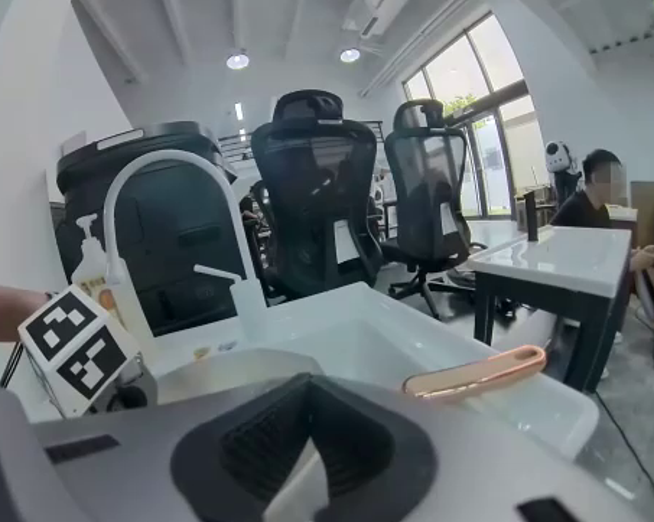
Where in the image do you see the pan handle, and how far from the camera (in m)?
(478, 372), 0.159 m

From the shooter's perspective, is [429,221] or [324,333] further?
[429,221]

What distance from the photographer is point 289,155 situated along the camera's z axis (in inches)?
27.07

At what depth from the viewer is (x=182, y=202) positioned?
51.5 cm

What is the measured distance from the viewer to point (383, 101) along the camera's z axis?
5082mm

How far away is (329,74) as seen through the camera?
14.642 feet

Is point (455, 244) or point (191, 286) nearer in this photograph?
point (191, 286)

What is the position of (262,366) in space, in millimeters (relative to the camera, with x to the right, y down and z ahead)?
(-108, 177, 331)

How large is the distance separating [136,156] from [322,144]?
1.900 ft

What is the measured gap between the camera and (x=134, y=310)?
0.320m

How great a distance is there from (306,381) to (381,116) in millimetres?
6543

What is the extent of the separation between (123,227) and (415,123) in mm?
1214

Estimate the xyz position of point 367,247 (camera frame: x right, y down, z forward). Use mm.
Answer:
(171, -58, 914)

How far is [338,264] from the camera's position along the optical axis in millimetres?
813

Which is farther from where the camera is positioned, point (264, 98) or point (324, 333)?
point (264, 98)

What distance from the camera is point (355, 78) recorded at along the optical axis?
15.505 feet

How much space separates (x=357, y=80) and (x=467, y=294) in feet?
19.722

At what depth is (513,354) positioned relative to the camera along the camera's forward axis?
0.164 m
